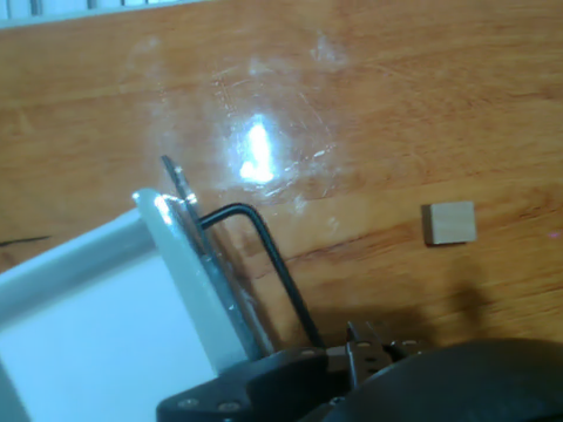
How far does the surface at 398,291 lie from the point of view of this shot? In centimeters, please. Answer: 41.5
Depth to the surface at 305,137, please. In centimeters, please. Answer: 41.7
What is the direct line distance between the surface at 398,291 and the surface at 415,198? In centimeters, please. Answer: 7.4
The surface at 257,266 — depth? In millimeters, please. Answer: 415
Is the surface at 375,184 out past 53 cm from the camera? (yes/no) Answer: no
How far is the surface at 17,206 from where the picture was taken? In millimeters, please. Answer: 413
